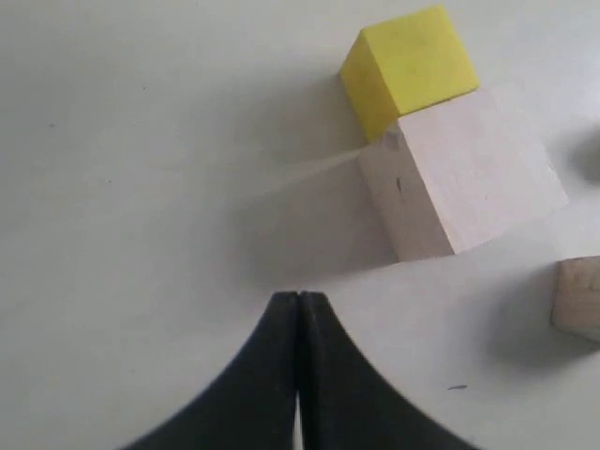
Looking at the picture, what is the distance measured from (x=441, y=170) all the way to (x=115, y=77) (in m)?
0.221

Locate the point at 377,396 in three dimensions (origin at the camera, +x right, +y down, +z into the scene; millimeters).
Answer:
(12, 30, 72)

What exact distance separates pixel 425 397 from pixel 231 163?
0.204 metres

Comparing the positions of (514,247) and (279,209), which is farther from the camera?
(514,247)

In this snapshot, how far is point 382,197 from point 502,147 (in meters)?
0.080

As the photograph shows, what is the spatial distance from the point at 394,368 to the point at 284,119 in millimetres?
186

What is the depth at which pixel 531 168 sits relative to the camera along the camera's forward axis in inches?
10.43

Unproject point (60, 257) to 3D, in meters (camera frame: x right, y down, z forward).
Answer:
(-0.146, 0.033, 0.286)

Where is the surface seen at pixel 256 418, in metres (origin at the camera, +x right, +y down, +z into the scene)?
(-0.006, 0.030, 0.065)

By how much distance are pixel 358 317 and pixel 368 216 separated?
70mm

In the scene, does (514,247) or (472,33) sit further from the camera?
(472,33)

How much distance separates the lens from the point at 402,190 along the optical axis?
28.1cm

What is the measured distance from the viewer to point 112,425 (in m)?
0.274

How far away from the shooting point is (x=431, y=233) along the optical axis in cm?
26.2

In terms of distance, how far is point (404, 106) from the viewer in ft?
0.916

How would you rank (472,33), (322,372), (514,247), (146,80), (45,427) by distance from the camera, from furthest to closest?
(472,33) > (514,247) > (146,80) > (45,427) > (322,372)

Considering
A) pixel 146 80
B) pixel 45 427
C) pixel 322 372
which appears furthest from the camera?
pixel 146 80

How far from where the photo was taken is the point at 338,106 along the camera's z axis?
0.338m

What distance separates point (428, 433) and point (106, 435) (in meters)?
0.268

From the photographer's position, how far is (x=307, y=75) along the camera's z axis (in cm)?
33.9

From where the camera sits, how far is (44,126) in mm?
300

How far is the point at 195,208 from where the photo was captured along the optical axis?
0.306 m
